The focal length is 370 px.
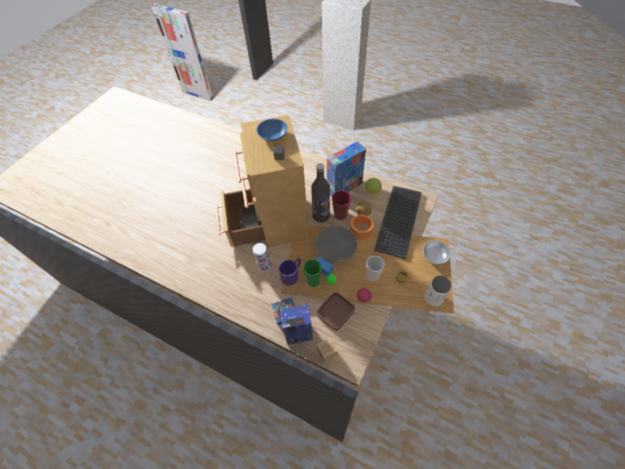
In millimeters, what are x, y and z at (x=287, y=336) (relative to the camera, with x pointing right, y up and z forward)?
(-83, -338, 1241)

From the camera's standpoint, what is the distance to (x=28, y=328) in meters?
2.22

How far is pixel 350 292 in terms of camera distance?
4.621 ft

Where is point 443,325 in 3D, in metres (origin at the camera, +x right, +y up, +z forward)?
(0.752, -0.523, 2.144)

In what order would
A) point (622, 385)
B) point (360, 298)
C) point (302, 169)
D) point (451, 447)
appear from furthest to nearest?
point (622, 385) → point (451, 447) → point (360, 298) → point (302, 169)

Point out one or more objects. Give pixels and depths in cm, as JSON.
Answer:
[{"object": "box", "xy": [346, 168], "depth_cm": 155.2}, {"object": "bowl", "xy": [436, 252], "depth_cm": 148.9}, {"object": "jar", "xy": [437, 290], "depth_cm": 127.1}, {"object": "keyboard", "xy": [398, 222], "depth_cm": 156.6}]

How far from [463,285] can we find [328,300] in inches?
48.98

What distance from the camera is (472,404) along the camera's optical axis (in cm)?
190.9

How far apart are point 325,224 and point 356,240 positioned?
0.594 ft

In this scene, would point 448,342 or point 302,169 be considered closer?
point 302,169

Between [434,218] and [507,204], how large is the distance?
1.765 ft

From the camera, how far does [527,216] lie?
8.387ft

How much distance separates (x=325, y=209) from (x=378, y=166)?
1.47m

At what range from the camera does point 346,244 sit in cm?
152.2

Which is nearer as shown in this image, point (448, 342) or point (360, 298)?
point (360, 298)

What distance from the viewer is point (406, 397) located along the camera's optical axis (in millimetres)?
1937

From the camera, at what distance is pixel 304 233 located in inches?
59.38

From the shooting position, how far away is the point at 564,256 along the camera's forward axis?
2.37m
